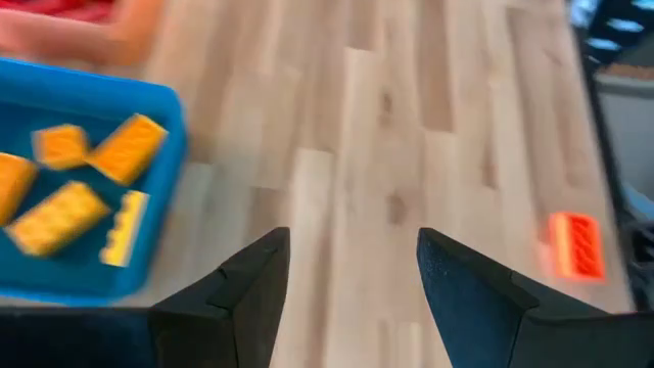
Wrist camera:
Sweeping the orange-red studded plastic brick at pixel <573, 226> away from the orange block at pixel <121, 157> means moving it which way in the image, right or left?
Right.
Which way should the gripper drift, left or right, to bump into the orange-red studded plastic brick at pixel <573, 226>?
Right.
